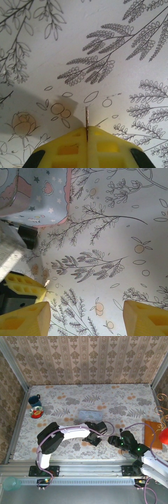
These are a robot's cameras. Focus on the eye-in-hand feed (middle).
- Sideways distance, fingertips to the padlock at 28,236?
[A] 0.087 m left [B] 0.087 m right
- [A]
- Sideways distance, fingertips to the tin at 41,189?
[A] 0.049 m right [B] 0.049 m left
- [B]
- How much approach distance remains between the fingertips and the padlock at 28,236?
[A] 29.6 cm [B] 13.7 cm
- [B]
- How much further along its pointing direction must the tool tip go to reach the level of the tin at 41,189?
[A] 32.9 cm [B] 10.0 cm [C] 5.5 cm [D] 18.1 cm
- [B]
